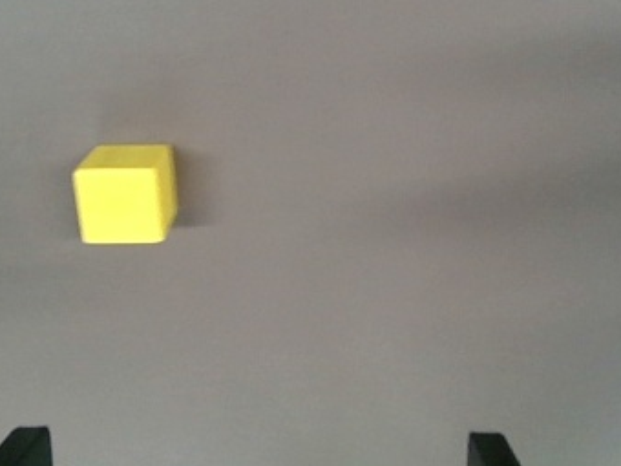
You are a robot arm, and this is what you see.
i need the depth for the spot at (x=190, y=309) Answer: Approximately 512 mm.
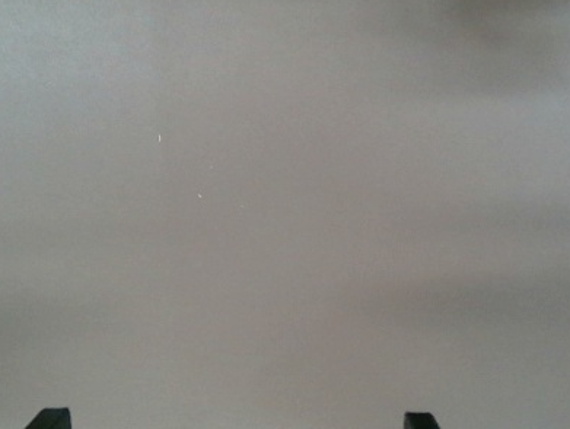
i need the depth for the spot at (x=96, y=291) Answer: Approximately 581 mm.
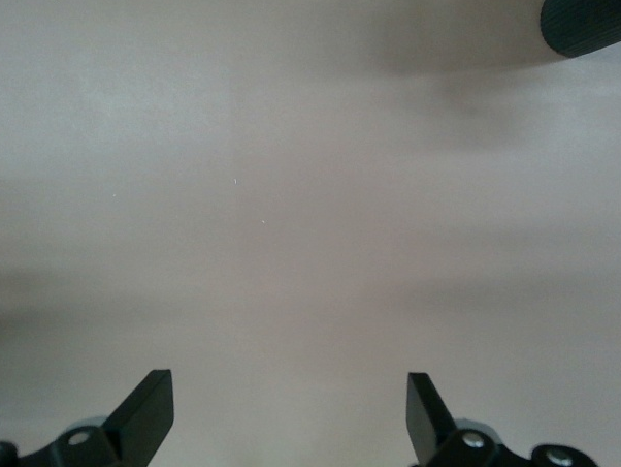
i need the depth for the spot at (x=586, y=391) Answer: Approximately 594 mm.
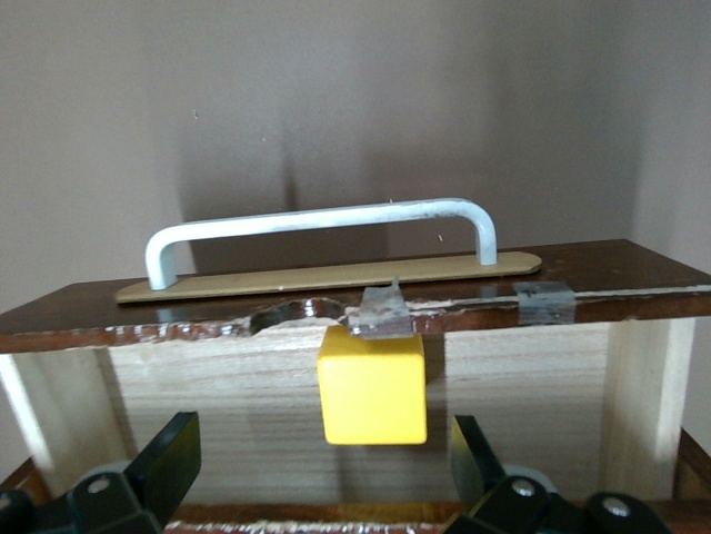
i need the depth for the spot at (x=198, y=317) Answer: Approximately 180 mm.
